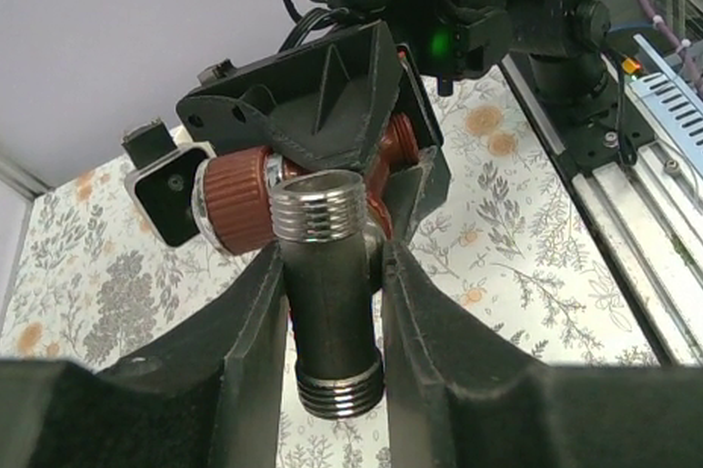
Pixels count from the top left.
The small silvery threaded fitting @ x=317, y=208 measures 0.017m across.
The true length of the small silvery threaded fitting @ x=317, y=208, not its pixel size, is 0.052m.
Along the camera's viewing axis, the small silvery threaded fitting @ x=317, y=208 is 0.119m out.
